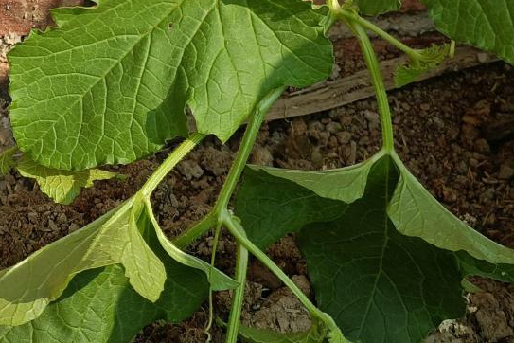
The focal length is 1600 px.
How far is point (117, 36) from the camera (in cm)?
67.7
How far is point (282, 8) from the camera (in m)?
0.673
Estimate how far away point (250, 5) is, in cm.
67.8
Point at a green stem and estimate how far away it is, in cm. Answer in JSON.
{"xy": [231, 336], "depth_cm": 67.9}
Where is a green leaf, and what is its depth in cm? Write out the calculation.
Position in the image: (158, 52)
Opposite edges: (12, 100), (310, 6)
Size in the image = √((310 − 12)² + (100 − 6)²) = 312 px
Real size ≈ 13.2 cm
Distance = focal length × real size ÷ size in the image = 1600 × 13.2 ÷ 312 = 67.7 cm
